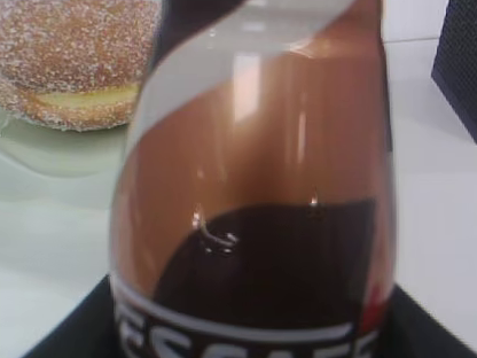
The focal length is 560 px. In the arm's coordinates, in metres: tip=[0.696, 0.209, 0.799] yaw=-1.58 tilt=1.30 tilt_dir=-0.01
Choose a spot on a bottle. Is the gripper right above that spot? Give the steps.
Bottle: at (259, 197)
Spot straight below the gripper: (246, 314)
Offset right in the picture ≈ -0.001 m
Offset up in the picture ≈ -0.018 m (measured parallel to the ground, though from here the point appears above the landing spot)
Picture right, in the arm's axes = (cos(yaw), sin(yaw)) = (cos(-1.58), sin(-1.58)) = (-0.009, -1.000)
Picture up, in the arm's axes = (-sin(yaw), cos(yaw)) = (1.000, -0.009)
Move = offset right · picture right + offset up · picture up = -0.001 · (-0.009, -1.000) + (-0.018) · (1.000, -0.009) = (-0.018, 0.001) m
Target = tip + move = (0.696, 0.209) + (-0.018, 0.001) = (0.678, 0.210) m
Distance to move = √((-0.018)² + 0.001²) = 0.018 m
Lined up (within 0.02 m)? 0.018 < 0.02, so yes
